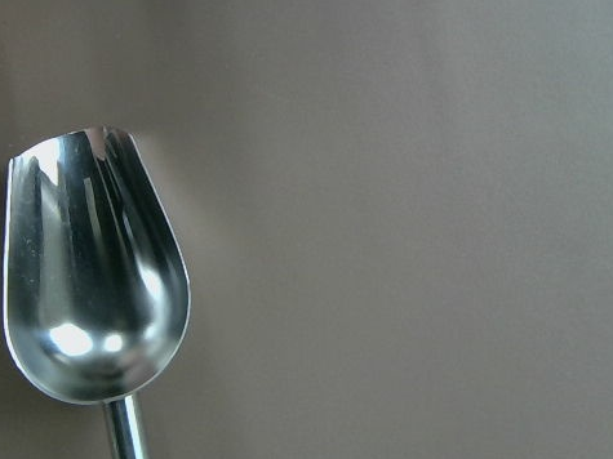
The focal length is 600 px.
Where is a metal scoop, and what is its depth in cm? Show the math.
Location: (98, 299)
Edges: (4, 305), (189, 305)
Span in the image = 189 - 4 = 185 px
Real span ~ 9.7 cm
Depth = focal length * real span / span in the image = 600 * 9.7 / 185 = 31.5 cm
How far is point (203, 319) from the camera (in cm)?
34.6
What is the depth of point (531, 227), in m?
0.348
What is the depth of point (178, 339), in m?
0.306
